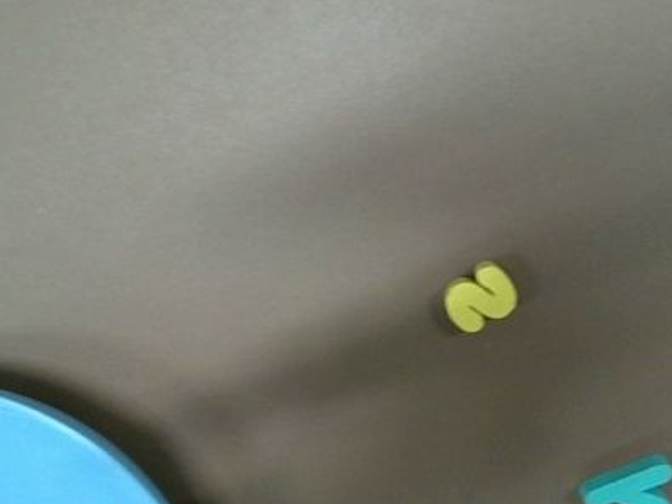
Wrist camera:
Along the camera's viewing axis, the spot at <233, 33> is 22.9 cm out.
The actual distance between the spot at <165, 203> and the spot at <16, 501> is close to 14.3 cm.
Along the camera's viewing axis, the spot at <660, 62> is 22.0 cm out.
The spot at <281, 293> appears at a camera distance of 24.9 cm.
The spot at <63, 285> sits 25.4 cm from the camera.
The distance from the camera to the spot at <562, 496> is 25.8 cm.
